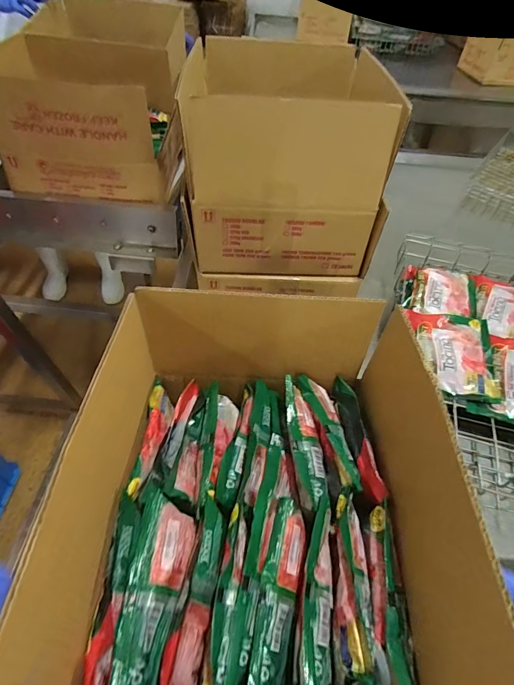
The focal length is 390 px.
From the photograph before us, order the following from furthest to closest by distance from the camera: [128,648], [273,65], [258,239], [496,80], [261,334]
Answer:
[496,80]
[273,65]
[258,239]
[261,334]
[128,648]

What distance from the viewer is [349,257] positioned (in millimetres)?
578

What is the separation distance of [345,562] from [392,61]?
223.4cm

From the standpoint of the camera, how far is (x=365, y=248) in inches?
22.44

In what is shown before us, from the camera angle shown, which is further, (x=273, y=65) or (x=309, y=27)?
(x=309, y=27)

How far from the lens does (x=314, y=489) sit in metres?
0.372

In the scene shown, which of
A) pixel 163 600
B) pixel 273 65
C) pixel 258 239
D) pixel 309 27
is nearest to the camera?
pixel 163 600

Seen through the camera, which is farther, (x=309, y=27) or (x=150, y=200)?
(x=309, y=27)

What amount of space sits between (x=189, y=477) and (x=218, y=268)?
323 millimetres

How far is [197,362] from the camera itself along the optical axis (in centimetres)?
45.6

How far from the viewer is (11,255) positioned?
166.4 centimetres

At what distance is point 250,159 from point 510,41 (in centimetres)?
160.3

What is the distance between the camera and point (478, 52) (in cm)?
156.2

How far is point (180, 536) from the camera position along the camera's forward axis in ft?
1.123

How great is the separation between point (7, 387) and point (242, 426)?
129.1 cm

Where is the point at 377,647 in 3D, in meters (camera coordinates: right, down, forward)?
(0.096, 0.243, 0.307)

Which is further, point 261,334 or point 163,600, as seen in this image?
point 261,334

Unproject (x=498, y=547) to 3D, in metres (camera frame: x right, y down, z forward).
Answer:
(0.297, 0.253, 0.475)

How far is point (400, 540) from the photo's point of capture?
0.344m

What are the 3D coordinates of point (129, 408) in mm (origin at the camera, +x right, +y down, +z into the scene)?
(-121, 63, 367)

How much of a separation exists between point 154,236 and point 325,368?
0.537 meters

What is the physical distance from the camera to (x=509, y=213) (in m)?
0.948

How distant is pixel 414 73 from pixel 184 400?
2222 millimetres
